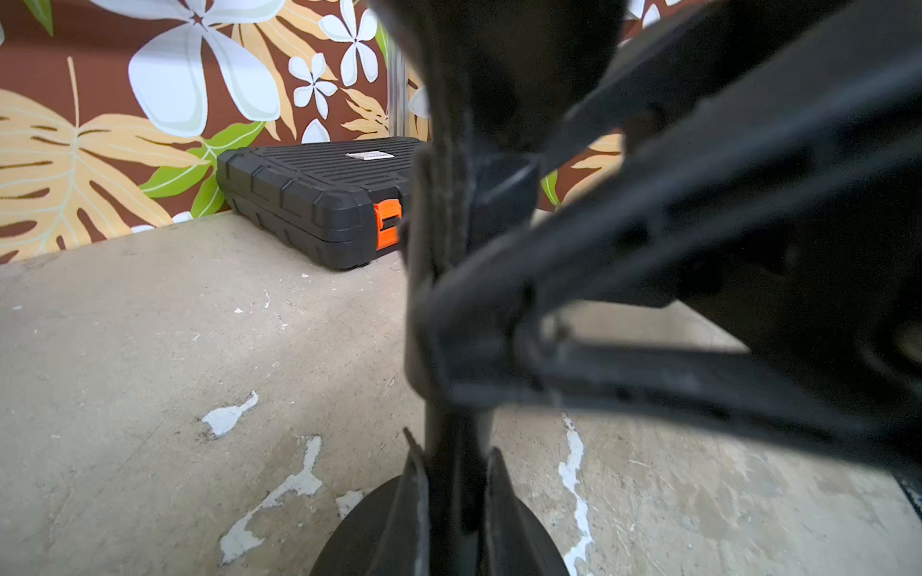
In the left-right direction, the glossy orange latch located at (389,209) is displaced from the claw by 7.6 cm left.
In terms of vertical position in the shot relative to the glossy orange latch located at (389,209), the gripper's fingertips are further down.
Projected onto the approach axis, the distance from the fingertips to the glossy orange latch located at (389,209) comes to 29.1 cm.
